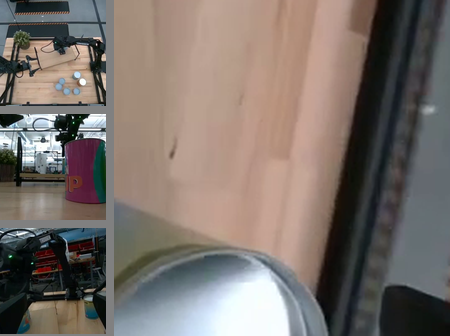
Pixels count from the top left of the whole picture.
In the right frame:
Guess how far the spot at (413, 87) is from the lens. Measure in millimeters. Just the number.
330
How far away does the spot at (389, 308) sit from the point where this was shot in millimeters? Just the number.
111
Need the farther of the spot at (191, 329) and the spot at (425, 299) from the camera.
spot at (191, 329)
